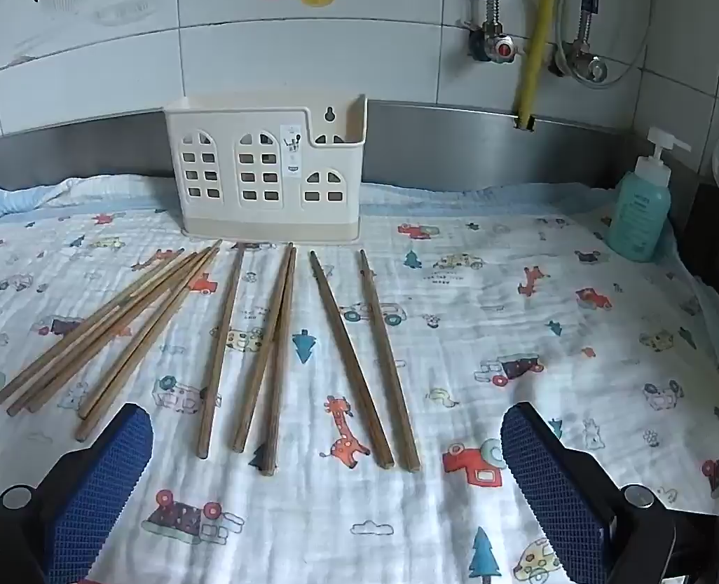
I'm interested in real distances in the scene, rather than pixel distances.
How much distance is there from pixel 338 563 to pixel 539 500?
0.15 metres

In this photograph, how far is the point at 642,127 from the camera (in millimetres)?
518

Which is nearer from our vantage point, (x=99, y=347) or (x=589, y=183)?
(x=99, y=347)

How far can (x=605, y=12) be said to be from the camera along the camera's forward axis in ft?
1.44

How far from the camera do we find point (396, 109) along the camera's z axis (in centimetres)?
50.2

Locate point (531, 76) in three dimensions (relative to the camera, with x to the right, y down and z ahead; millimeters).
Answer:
(231, -279, 485)

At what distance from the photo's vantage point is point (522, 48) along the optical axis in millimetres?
478

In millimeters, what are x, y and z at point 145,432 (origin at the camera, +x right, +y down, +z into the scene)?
(-57, 38, 101)

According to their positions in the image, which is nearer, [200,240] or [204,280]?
[204,280]

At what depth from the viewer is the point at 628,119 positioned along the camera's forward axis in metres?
0.54

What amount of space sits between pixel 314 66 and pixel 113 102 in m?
0.28

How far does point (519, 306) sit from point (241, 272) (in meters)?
0.26

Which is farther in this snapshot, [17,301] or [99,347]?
[17,301]

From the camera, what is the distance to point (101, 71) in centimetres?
45.0

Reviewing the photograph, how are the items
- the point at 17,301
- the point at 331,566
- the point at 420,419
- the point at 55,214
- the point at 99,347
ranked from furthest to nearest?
the point at 55,214
the point at 17,301
the point at 99,347
the point at 420,419
the point at 331,566

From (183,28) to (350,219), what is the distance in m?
0.33

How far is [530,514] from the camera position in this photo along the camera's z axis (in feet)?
0.68

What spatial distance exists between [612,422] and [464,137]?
1.302 feet

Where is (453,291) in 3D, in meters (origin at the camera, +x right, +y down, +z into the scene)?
(0.085, 0.000, 0.381)

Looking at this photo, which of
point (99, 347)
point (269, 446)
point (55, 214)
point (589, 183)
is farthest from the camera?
point (589, 183)

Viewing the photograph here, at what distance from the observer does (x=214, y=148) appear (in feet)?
1.23

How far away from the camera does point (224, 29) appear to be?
0.45 meters

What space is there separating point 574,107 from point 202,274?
1.776ft
